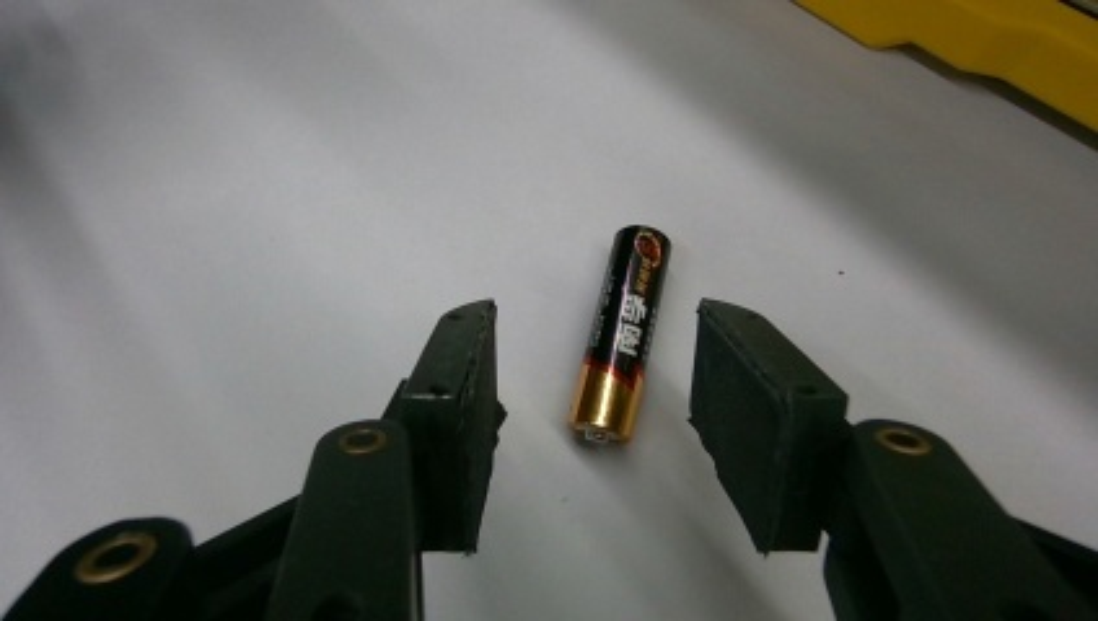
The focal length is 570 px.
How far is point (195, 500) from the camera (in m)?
0.124
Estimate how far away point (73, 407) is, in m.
0.135
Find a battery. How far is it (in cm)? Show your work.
Location: (622, 327)
Opposite edges: (596, 443), (650, 227)
Size in the image = √((650 - 596)² + (443 - 227)²) = 223 px
Physical size ≈ 5.0 cm
Depth = focal length · physical size / size in the image = 570 · 5.0 / 223 = 12.8 cm
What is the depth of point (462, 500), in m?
0.069
